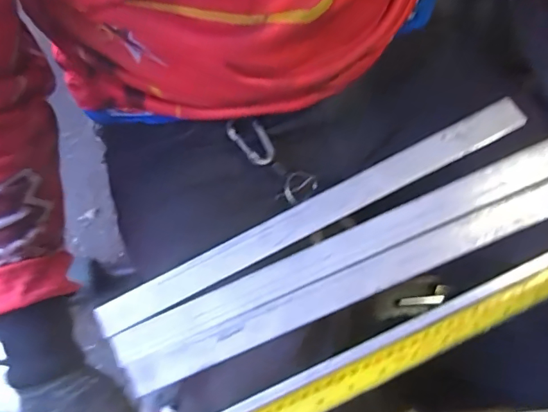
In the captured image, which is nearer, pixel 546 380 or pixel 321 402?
pixel 321 402

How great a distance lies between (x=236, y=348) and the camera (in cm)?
35.4

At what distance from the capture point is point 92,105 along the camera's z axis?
0.429 metres

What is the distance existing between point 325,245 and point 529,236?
15.4 centimetres

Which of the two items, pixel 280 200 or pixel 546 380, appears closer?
pixel 280 200

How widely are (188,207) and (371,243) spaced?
15.0 centimetres

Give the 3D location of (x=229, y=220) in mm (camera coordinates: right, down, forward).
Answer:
(-38, 12, 396)

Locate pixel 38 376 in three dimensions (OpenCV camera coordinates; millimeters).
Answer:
(-179, 130, 344)

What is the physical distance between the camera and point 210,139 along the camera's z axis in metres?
0.388

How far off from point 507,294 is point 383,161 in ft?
0.444

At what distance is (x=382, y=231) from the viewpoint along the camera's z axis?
14.88 inches

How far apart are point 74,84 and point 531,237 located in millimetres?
407

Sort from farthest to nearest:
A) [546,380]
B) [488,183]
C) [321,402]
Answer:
[546,380] → [488,183] → [321,402]

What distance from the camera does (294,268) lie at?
37.1 cm

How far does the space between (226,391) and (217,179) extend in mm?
174

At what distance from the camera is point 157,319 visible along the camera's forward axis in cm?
36.1

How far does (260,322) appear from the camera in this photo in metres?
0.360

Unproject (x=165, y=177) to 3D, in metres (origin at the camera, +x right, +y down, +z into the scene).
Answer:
(-0.090, -0.024, 0.384)

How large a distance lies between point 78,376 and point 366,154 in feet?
0.947

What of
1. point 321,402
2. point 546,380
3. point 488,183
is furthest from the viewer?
point 546,380

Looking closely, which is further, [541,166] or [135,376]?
[541,166]

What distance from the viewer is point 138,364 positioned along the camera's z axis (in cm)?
34.9

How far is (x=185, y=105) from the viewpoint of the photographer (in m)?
0.357
